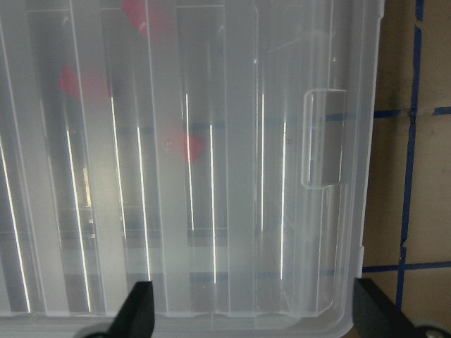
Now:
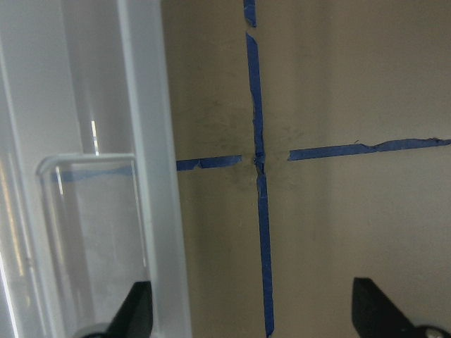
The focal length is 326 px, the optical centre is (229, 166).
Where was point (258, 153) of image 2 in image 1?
[412, 109]
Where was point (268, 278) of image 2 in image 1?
[408, 199]
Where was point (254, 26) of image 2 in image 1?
[421, 20]
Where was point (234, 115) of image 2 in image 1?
[399, 81]
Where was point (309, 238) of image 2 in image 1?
[440, 171]
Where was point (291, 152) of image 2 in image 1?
[435, 109]
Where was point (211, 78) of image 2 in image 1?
[388, 55]
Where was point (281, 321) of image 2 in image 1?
[412, 231]
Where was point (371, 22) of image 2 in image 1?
out of view
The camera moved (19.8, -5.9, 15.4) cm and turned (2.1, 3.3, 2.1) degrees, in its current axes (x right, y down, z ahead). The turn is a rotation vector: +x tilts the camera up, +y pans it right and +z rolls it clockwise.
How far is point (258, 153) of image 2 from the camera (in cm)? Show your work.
In image 1: (412, 109)
Lens distortion: small
With the camera's turn undone = (412, 109) rotated by (-2.1, -3.3, -2.1) degrees = (385, 117)
Disparity in x = 385 − 258 = 127 px
Pixels from centre = 385 − 229 = 156 px
Depth = (focal length × move right − pixels from centre × move ahead) / disparity = (326 × 19.8 − 156 × 15.4) / 127 = (6454.8 − 2402.4) / 127 = 4052.4 / 127 = 31.9 cm
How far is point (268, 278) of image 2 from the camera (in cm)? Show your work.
In image 1: (408, 199)
Lens distortion: small
With the camera's turn undone = (408, 199) rotated by (-2.1, -3.3, -2.1) degrees = (386, 204)
Disparity in x = 386 − 268 = 118 px
Pixels from centre = 386 − 229 = 157 px
Depth = (focal length × move right − pixels from centre × move ahead) / disparity = (326 × 19.8 − 157 × 15.4) / 118 = (6454.8 − 2417.8) / 118 = 4037 / 118 = 34.2 cm
